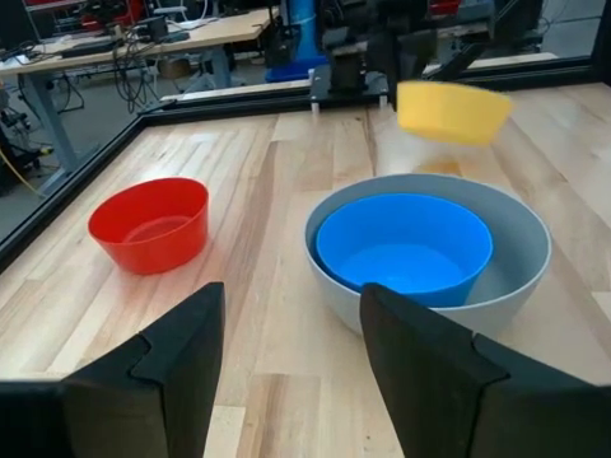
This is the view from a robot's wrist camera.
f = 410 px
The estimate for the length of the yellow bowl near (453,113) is 4 inches.
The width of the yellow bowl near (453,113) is 2 inches.
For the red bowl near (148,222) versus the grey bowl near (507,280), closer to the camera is the grey bowl.
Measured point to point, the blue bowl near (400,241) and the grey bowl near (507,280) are 3 inches apart.
